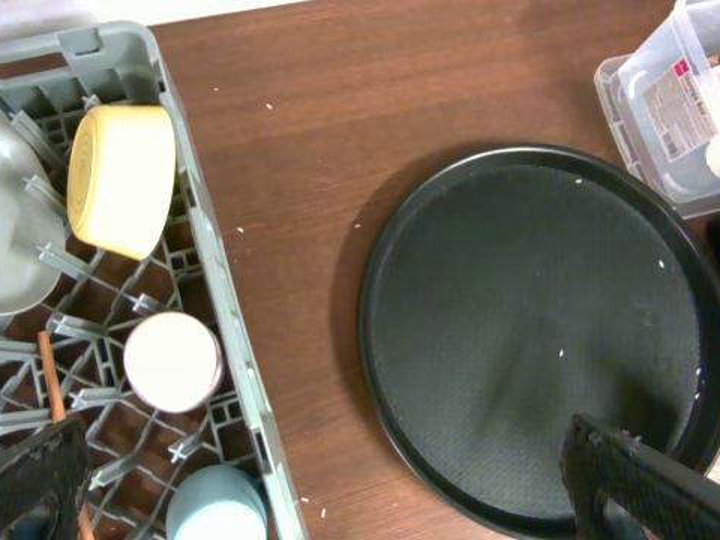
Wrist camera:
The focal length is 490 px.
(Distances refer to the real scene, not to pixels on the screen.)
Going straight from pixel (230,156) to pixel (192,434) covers 252mm.
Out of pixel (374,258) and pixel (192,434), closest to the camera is pixel (192,434).
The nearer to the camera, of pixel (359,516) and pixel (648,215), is pixel (359,516).
